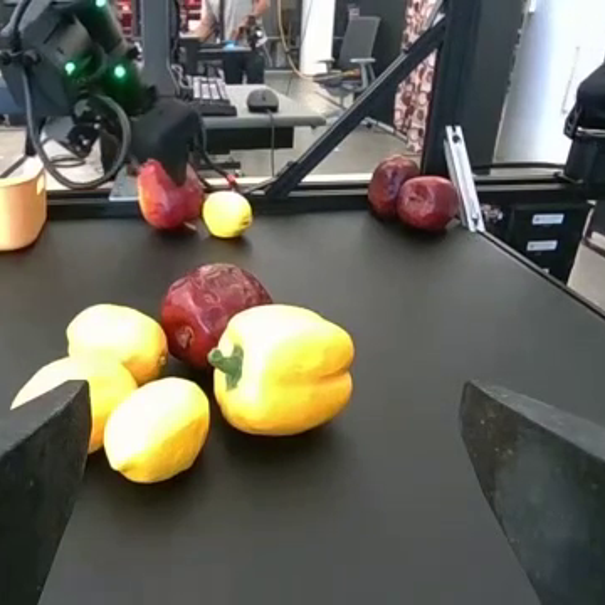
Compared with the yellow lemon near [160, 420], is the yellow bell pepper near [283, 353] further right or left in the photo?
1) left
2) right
2) right
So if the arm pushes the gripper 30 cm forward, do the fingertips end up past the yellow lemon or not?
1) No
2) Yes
2) Yes
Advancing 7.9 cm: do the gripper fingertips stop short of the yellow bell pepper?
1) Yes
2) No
1) Yes
